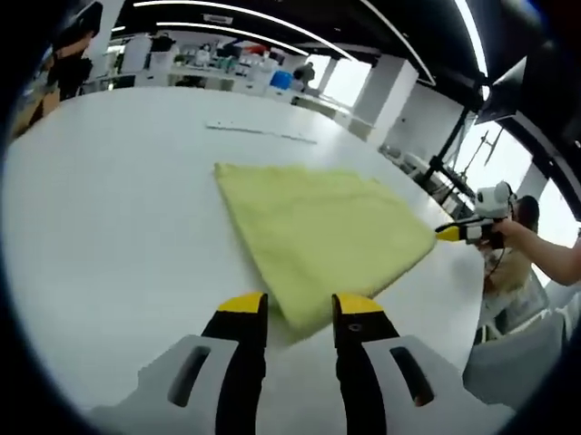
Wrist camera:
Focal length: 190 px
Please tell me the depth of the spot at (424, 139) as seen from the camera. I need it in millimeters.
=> 3827 mm
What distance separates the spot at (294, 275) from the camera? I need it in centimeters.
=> 15.2 cm
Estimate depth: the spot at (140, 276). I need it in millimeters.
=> 100 mm
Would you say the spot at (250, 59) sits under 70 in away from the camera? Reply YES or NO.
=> NO
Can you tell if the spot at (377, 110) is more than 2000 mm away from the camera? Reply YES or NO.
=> YES
